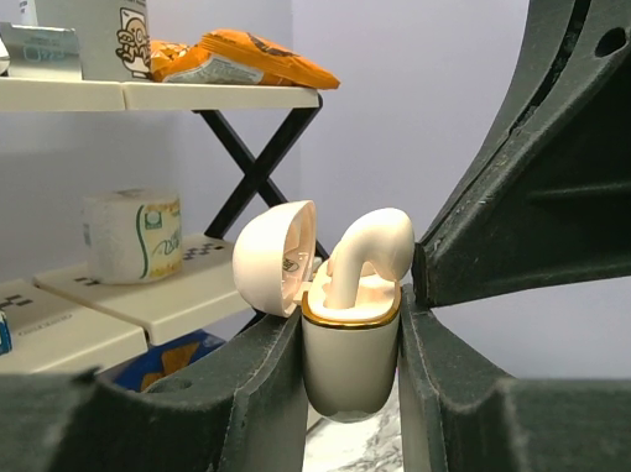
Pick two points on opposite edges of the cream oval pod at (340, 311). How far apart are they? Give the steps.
Physical size ≈ 3.6 cm
Edge pixels: (242, 296), (399, 320)
Size in pixels = sqrt((399 - 242)^2 + (320 - 296)^2) = 159 px
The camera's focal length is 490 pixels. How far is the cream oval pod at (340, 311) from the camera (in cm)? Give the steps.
Distance from the camera = focal length * physical size / size in pixels = 490 * 3.6 / 159 = 11.1 cm
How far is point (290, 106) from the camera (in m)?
0.521
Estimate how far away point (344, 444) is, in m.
0.614
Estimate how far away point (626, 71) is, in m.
0.133
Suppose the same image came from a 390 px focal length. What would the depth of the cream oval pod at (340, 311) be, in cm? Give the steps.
Distance from the camera = focal length * physical size / size in pixels = 390 * 3.6 / 159 = 8.8 cm
